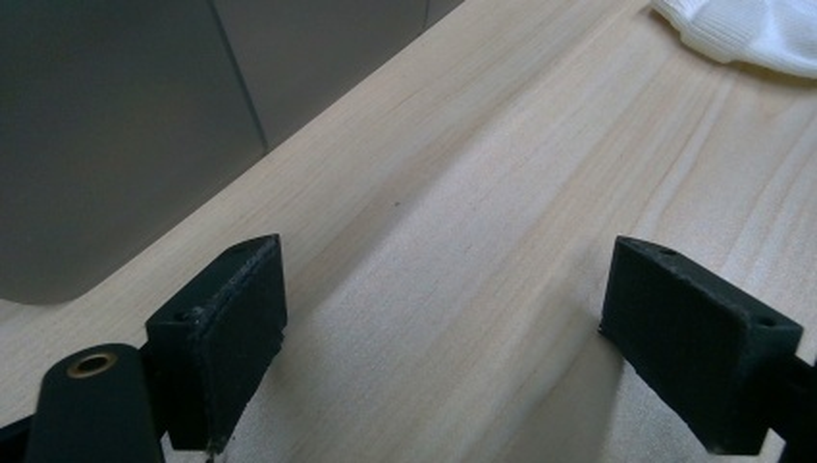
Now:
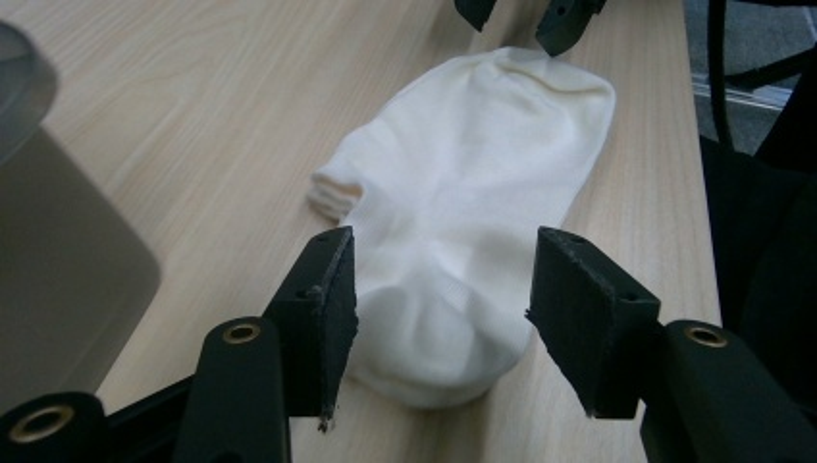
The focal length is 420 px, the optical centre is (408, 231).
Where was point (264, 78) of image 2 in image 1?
out of view
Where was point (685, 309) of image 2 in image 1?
out of view
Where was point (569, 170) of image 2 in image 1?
out of view
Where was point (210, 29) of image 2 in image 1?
out of view
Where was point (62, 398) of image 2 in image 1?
on the gripper
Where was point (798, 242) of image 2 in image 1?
out of view
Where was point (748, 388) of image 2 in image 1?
on the gripper
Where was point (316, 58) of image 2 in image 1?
out of view
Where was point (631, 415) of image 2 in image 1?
on the gripper
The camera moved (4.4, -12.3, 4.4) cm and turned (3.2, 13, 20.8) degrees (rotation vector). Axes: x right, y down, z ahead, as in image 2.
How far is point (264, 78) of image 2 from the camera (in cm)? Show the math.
Same point in image 1: out of view, so can't triangulate
Estimated depth ≈ 20.0 cm
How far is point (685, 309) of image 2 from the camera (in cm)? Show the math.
Same point in image 1: out of view, so can't triangulate
Estimated depth ≈ 14.0 cm
